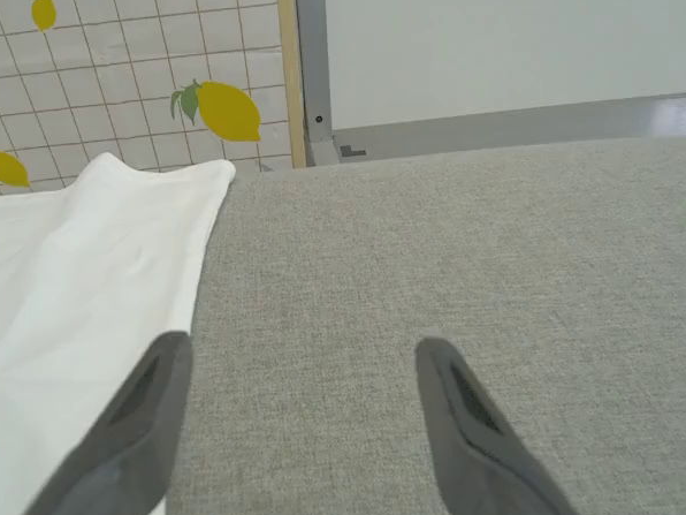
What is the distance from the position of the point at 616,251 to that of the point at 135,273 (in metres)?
0.193

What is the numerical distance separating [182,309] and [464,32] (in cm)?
83.5

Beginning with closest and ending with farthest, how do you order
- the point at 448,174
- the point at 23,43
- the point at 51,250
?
the point at 51,250 < the point at 448,174 < the point at 23,43

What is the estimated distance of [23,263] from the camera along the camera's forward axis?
24.2cm

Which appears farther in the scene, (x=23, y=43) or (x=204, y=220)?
(x=23, y=43)

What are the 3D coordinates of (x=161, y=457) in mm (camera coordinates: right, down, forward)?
(-27, 30, 80)

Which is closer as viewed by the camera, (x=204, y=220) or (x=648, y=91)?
(x=204, y=220)

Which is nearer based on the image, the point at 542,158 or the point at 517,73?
the point at 542,158

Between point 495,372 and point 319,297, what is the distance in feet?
0.225

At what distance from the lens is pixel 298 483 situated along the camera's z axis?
5.86 inches

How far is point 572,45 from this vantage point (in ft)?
3.137

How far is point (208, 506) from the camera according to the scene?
143 mm

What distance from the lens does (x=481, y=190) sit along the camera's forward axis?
0.284 meters

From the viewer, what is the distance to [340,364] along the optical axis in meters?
0.184

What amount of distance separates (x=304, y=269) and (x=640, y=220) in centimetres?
14.3

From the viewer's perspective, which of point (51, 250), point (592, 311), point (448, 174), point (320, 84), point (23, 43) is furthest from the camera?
point (320, 84)

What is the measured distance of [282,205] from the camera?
28.1 cm

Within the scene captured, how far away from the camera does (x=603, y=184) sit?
0.929 feet

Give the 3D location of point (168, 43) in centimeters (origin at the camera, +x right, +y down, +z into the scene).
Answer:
(-22.0, -27.0, 71.6)

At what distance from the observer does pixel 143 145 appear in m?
0.792

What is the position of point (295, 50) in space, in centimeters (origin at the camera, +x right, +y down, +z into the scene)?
(-6.2, -26.4, 74.3)

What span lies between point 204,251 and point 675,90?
1.035 m

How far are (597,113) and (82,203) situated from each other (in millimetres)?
989
